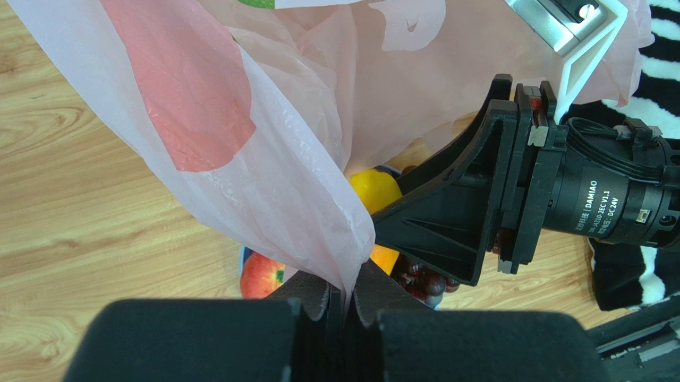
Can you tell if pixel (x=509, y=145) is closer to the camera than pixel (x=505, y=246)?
yes
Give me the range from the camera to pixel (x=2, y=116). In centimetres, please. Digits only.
30.7
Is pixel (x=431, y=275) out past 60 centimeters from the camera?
no
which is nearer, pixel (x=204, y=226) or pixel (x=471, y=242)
pixel (x=471, y=242)
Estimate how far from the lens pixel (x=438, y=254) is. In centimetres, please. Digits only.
20.9
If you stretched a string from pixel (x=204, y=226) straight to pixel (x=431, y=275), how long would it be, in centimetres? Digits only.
21.6
